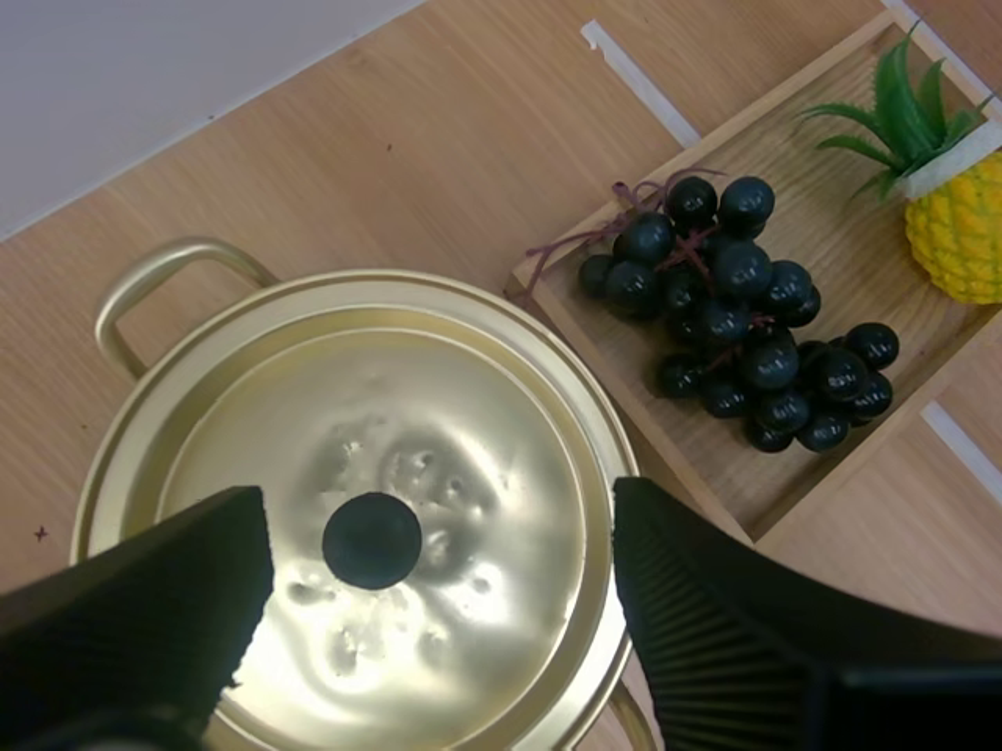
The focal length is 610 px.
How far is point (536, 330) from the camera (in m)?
0.203
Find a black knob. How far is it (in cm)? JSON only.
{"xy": [371, 540], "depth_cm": 15.9}
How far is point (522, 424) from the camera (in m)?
0.200
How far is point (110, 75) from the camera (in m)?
0.282
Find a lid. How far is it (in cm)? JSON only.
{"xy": [472, 471], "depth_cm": 19.2}
